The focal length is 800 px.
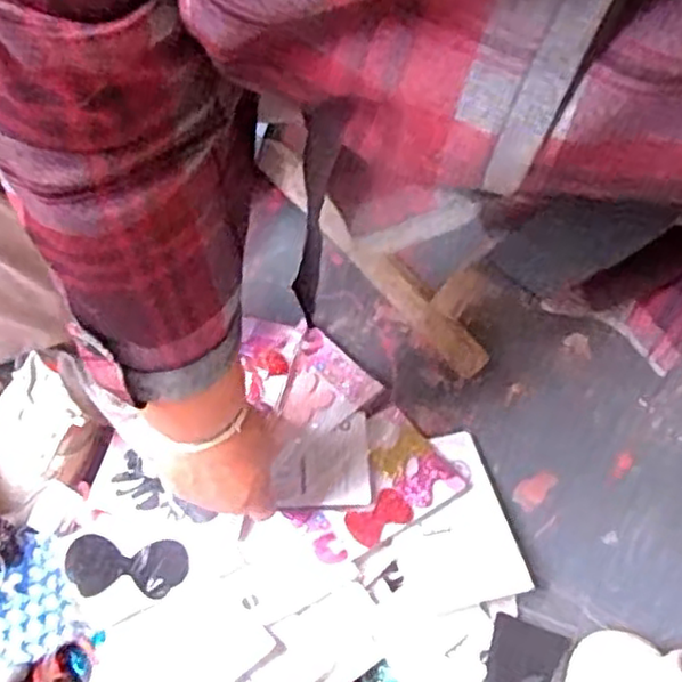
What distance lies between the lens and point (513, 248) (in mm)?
326

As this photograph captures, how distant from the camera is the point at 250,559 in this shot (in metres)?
0.602

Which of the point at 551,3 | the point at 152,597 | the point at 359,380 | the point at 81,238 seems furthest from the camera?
the point at 359,380

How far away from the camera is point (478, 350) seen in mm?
712

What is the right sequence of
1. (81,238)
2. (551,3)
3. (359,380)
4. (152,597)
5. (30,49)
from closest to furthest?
(551,3) → (30,49) → (81,238) → (152,597) → (359,380)

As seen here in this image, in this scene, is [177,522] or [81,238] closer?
[81,238]

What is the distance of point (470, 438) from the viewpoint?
0.693m

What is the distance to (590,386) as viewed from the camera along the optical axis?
2.381 ft

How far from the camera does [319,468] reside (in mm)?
645

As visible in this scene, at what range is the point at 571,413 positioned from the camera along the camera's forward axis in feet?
2.348

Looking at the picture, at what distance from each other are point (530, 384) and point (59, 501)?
41.6cm

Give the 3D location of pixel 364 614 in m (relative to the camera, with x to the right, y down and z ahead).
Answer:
(0.018, 0.209, 0.596)

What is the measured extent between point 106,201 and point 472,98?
0.563 feet

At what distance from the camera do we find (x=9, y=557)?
0.578m

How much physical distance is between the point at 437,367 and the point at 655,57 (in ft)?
1.761

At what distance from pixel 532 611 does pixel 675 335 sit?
13.87 inches

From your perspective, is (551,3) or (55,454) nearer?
(551,3)

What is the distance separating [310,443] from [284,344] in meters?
0.095

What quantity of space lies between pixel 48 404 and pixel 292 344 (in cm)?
21.4

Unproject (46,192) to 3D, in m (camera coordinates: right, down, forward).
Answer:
(-0.118, -0.059, 0.320)

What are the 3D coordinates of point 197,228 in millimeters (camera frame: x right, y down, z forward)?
(-66, -50, 368)

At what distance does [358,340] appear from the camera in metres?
0.724

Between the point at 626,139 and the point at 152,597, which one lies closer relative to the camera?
the point at 626,139
